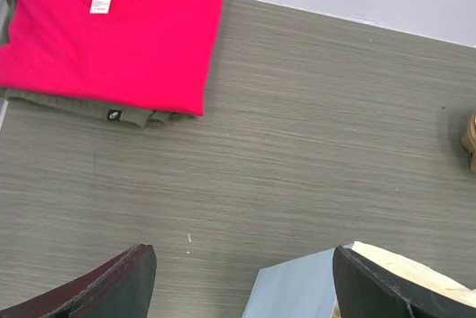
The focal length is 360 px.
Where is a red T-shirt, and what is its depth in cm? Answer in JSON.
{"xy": [141, 55], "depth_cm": 41.6}
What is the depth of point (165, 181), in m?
0.44
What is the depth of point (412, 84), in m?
0.54
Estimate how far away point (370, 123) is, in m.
0.51
